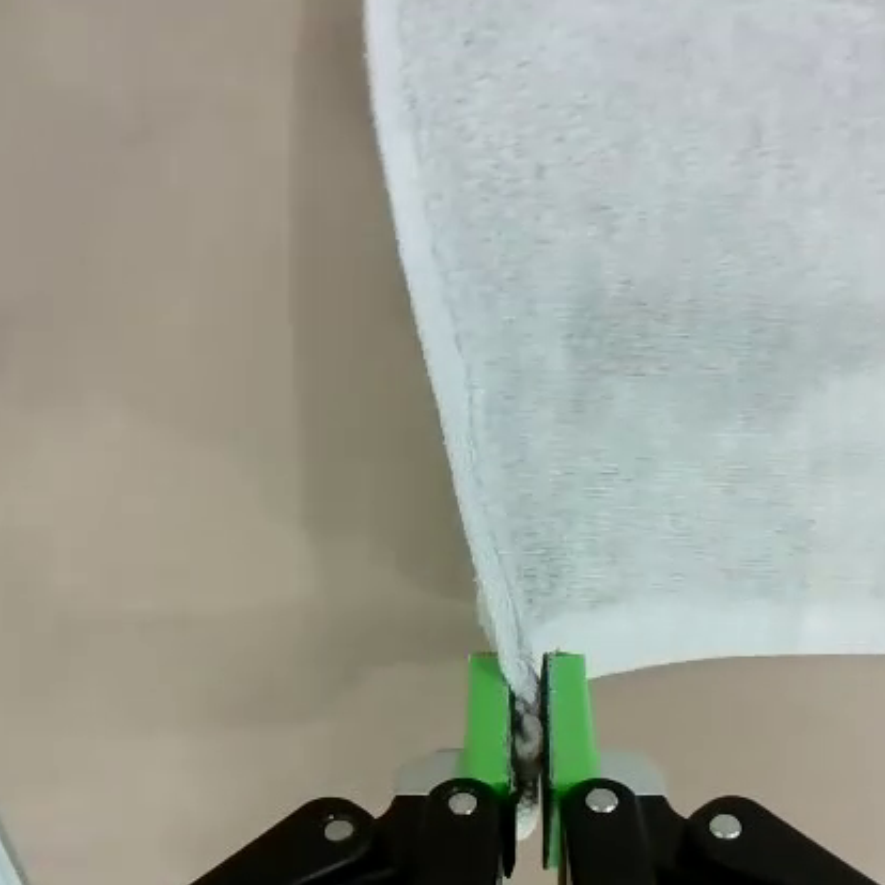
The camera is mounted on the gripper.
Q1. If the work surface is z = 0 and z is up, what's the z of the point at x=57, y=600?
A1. 0.0 cm.

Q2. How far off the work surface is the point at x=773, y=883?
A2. 11.0 cm.

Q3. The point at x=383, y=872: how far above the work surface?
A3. 9.8 cm.

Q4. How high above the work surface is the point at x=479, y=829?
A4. 9.5 cm.

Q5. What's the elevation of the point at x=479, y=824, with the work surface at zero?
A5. 9.4 cm.

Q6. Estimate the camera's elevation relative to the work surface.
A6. 16.8 cm.

